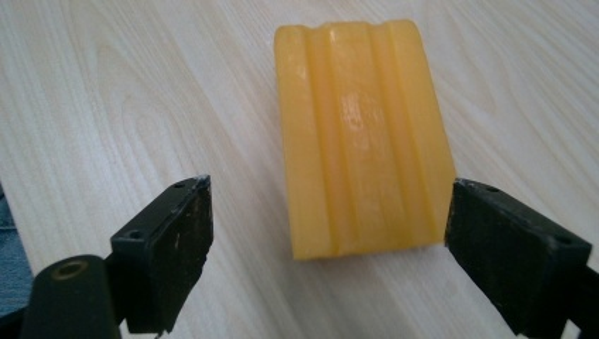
[request] Guess how far the block located at (360, 133) is from the lens. Answer in mm. Format: JSON
[reply] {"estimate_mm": 132}
[request] Guess how far the spot at (163, 61) is from the lens. Answer in mm. Format: JSON
[reply] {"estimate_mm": 173}
[request] Guess how far the spot at (482, 81) is from the lens. Answer in mm. Format: JSON
[reply] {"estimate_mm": 173}
[request] Guess how far the spot at (488, 105) is from the lens. Answer in mm. Format: JSON
[reply] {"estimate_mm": 169}
[request] Guess how far the spot at (475, 252) is from the lens. Answer in mm. Format: JSON
[reply] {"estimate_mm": 80}
